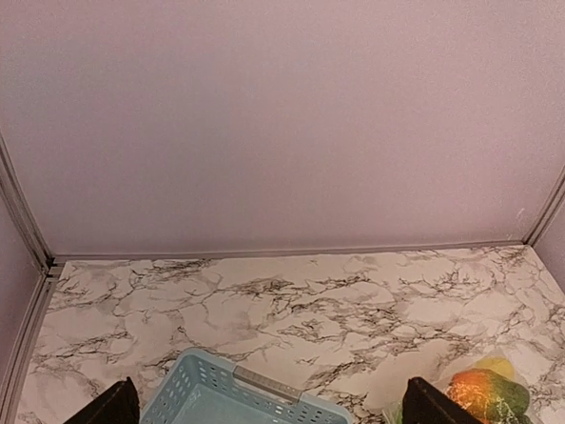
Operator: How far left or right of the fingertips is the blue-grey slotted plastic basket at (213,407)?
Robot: Left: 0.071 metres
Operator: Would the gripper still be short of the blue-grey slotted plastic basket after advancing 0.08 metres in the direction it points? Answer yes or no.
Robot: Yes
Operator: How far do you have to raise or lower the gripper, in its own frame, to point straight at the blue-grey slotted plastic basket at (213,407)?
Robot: Down: 0.274 metres
